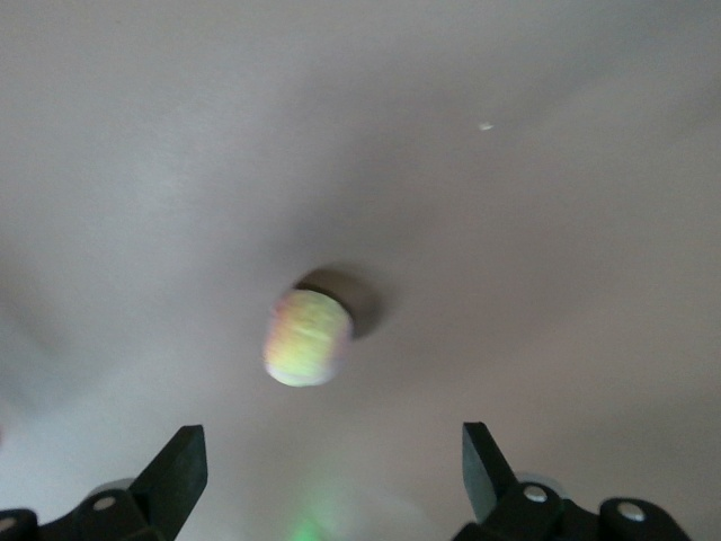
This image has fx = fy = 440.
the spot at pixel (392, 174) distance from the spot at pixel (553, 432) (metres)	0.30
distance from camera to the spot at pixel (180, 369) (metres)	0.46
distance from the spot at pixel (83, 396) to the spot at pixel (555, 24) (metres)	0.59
distance the spot at pixel (287, 182) to the spot at pixel (180, 369) (metres)	0.26
